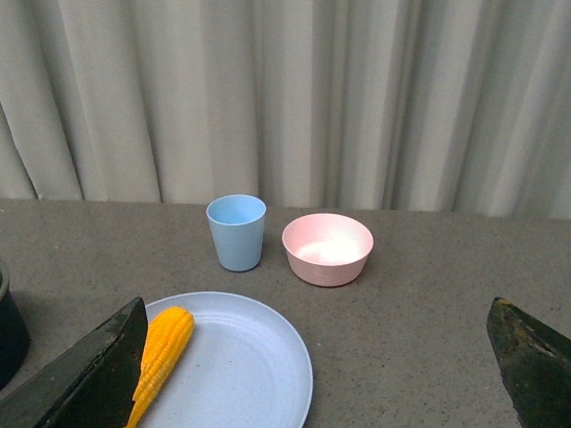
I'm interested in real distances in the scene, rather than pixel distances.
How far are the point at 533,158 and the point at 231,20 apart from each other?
507mm

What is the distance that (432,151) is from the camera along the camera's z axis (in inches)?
25.96

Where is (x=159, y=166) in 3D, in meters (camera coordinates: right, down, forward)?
(-0.216, -0.081, 0.704)

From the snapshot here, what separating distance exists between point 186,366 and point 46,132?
0.47m

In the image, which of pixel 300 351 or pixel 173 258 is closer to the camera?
pixel 300 351

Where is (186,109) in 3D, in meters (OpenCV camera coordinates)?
(-0.152, -0.161, 0.632)

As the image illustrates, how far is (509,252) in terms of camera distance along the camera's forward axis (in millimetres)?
595

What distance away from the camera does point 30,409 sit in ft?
0.21

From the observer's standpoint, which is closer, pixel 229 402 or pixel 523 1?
pixel 229 402

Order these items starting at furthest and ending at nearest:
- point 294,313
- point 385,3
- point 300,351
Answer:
point 385,3, point 294,313, point 300,351

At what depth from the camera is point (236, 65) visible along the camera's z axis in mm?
600

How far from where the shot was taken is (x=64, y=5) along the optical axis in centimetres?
54.5

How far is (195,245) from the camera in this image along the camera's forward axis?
605 mm

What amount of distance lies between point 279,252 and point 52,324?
0.30 meters

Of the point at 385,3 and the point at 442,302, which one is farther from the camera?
the point at 385,3

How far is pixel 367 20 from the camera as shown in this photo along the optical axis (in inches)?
22.98

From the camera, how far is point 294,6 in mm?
562

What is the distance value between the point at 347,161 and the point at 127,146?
0.36 metres

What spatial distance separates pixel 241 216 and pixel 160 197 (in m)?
0.23

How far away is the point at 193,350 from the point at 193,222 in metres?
0.27

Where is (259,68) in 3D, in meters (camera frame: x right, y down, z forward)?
(-0.040, -0.220, 0.627)

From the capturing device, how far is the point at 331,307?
0.49m

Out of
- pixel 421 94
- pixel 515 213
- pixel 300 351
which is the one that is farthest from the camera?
pixel 515 213
